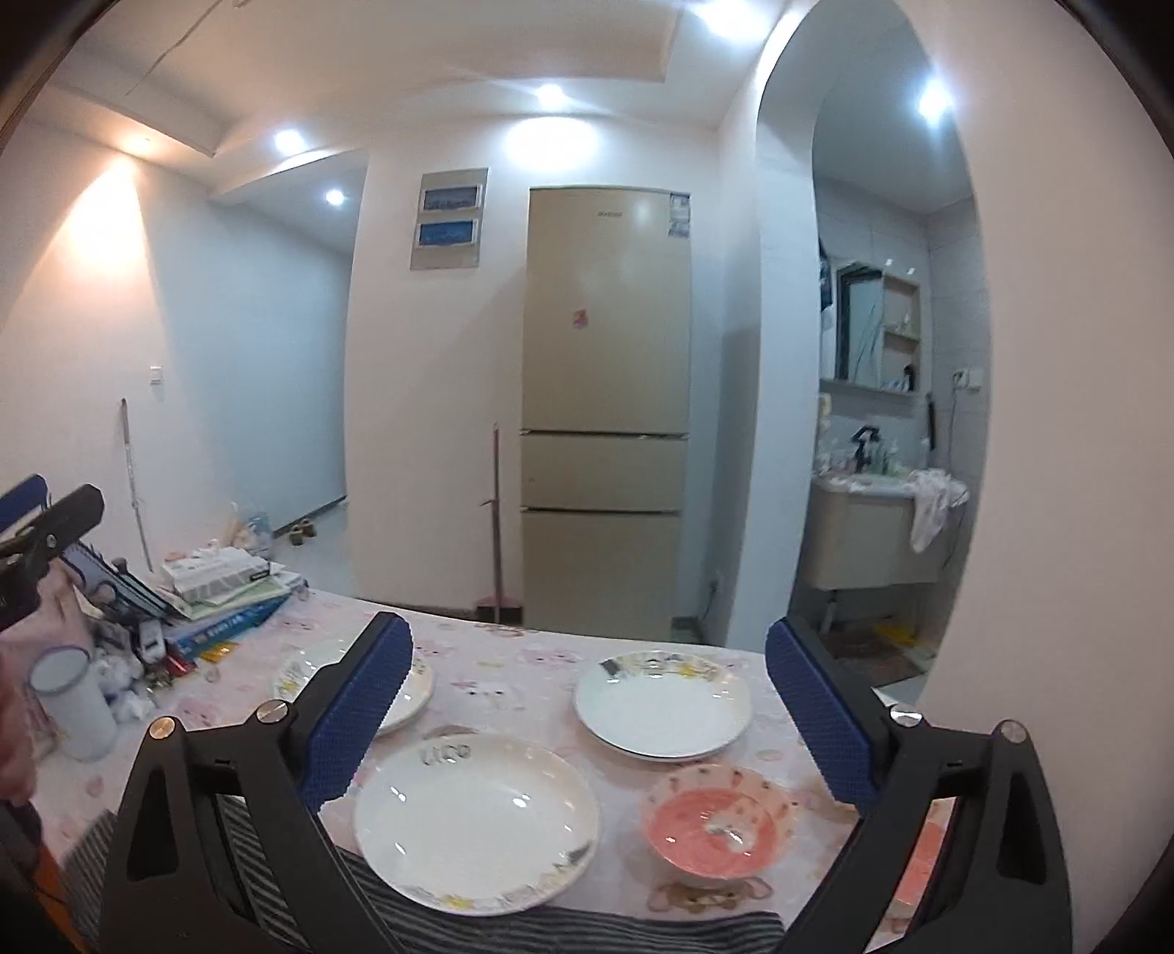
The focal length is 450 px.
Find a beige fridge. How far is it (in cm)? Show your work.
Position in the image: (605, 339)
Opposite edges: (522, 411), (687, 414)
Size in the image = sqrt((687 - 522)**2 + (414 - 411)**2) = 165 px
Physical size ~ 50.8 cm
Depth = focal length * physical size / size in the image = 450 * 50.8 / 165 = 138.5 cm
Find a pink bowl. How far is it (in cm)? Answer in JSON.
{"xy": [719, 823], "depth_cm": 29.5}
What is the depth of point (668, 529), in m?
1.425
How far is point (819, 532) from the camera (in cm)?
156.1
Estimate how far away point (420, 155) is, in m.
1.604
